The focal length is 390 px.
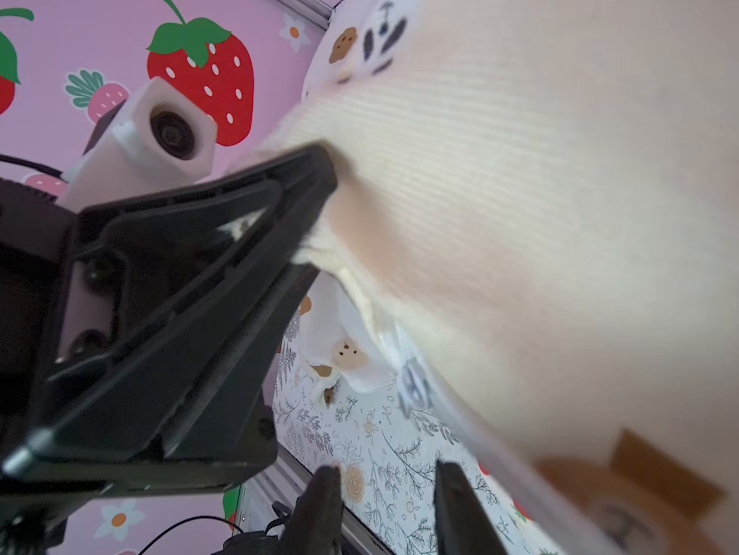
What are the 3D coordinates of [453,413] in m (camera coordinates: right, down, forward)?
(0.018, 0.027, 0.082)

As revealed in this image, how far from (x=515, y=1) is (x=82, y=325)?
0.367 feet

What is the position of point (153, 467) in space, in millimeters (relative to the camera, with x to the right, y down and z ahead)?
(-55, 45, 103)

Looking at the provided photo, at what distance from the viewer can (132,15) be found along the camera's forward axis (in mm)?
588

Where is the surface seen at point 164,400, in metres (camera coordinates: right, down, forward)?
(-0.047, 0.026, 0.091)

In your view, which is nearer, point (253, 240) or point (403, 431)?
point (253, 240)

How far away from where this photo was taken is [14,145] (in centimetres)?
52.9

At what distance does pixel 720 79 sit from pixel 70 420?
0.398ft

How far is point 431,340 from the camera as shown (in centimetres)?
8.1

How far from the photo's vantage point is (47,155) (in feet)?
1.801

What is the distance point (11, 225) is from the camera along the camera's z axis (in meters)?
0.102

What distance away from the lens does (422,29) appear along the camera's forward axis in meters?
0.077

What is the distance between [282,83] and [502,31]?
74.5 centimetres

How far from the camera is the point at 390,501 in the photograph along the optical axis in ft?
1.370

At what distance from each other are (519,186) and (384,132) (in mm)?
34

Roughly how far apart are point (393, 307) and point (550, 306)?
0.034 meters

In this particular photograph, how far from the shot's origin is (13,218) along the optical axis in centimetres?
10.3

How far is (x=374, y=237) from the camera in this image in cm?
8.7

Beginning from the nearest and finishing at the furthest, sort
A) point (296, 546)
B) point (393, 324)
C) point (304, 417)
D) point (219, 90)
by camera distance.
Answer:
point (296, 546) < point (393, 324) < point (304, 417) < point (219, 90)

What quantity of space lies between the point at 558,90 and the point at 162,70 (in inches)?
28.18

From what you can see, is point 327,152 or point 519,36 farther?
point 327,152

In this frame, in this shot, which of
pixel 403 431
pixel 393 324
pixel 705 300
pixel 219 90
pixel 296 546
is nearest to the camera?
pixel 705 300

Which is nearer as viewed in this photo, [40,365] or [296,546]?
[296,546]
